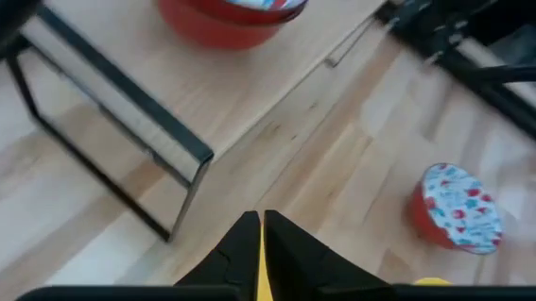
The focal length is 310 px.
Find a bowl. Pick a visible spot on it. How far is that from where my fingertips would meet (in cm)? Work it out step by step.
Where the fingertips would meet: pixel (264, 226), depth ≈ 11.0 cm
Bowl: pixel (217, 33), depth ≈ 19.0 cm
Forward = object depth - fingertip depth = 19.0 - 11.0 = 8.0 cm
Right of the fingertips ≈ -2.1 cm
Down from the fingertips ≈ -10.6 cm
Straight-line distance = sqrt(forward^2 + right^2 + down^2) = sqrt(8.0^2 + (-2.1)^2 + (-10.6)^2) = 13.4 cm
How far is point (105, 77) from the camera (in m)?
0.164
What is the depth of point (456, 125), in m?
0.550
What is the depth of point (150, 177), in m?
0.336
